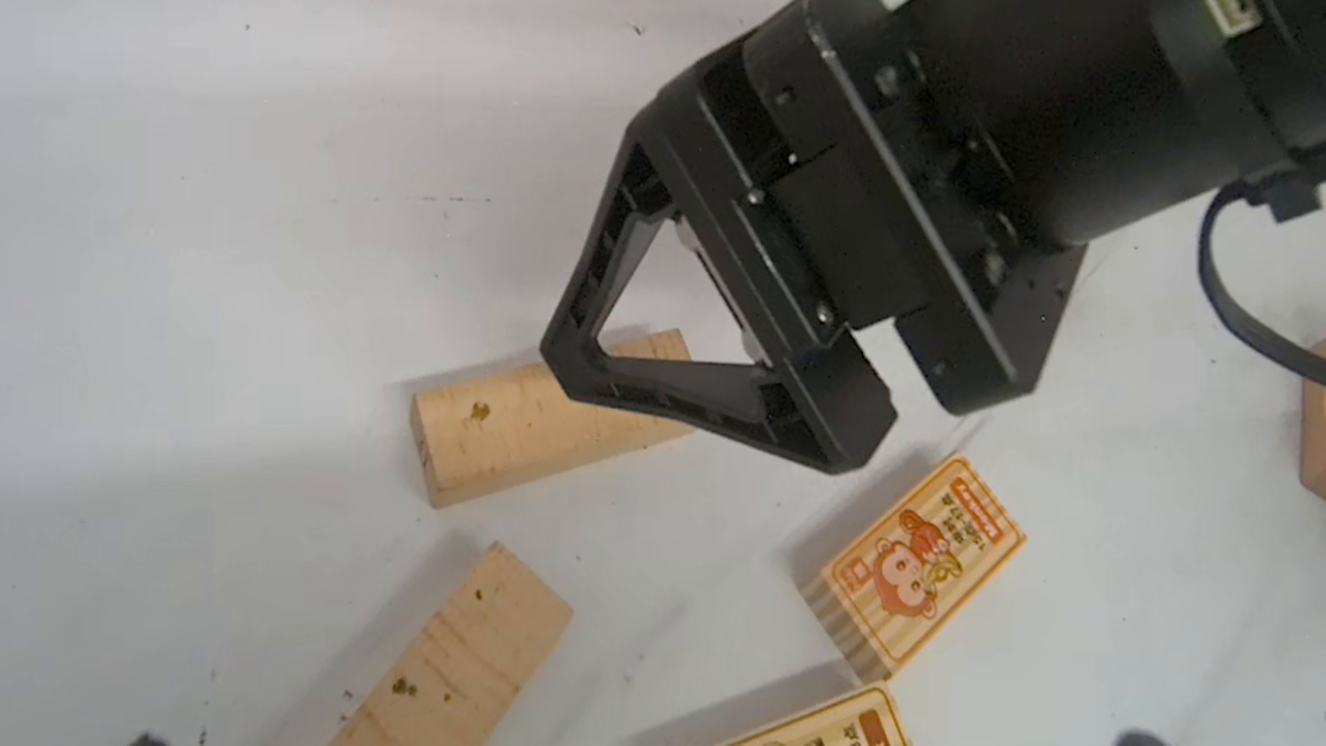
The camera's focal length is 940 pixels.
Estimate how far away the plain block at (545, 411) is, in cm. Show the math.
Real size ≈ 2.8 cm
Edge pixels: (530, 359), (563, 471)
Size in pixels = √((563 - 530)² + (471 - 359)²) = 117 px
Distance from the camera = focal length · real size / size in pixels = 940 · 2.8 / 117 = 22.5 cm
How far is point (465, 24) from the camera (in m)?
0.318
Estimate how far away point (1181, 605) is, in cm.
28.1
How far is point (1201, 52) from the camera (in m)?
0.130
